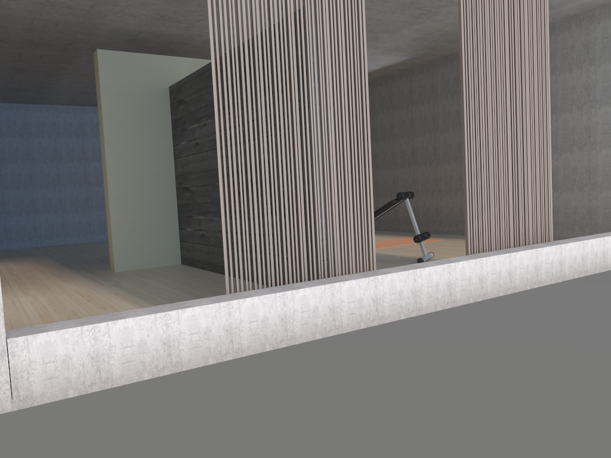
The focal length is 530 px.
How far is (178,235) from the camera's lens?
647cm

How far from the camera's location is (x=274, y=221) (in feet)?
10.3

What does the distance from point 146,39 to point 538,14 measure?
4.43 meters

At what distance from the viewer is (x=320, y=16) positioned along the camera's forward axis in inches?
129

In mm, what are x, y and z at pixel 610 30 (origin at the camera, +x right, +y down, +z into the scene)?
(3541, -2309, 6139)

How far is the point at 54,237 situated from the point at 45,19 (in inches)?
233

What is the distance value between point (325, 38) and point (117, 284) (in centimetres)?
324

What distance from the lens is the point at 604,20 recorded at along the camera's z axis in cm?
619

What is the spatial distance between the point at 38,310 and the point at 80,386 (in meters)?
2.03

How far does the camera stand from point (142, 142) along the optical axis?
6.20 metres

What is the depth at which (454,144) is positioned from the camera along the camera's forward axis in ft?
26.9

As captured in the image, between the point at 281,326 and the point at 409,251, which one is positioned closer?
the point at 281,326

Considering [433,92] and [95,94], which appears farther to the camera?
[95,94]

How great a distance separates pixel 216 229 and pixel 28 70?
439cm

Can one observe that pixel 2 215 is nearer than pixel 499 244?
No

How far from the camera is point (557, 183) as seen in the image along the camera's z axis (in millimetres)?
6848

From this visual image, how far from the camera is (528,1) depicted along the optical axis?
14.4ft

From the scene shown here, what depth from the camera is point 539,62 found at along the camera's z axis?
177 inches

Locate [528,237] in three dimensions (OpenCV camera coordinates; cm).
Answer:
(188, 7, 447)

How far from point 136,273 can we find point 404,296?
138 inches

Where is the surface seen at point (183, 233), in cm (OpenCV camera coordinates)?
(-146, 5, 635)

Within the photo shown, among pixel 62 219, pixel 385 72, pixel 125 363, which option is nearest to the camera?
pixel 125 363

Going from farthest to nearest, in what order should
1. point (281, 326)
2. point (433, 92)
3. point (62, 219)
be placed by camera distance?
point (62, 219), point (433, 92), point (281, 326)
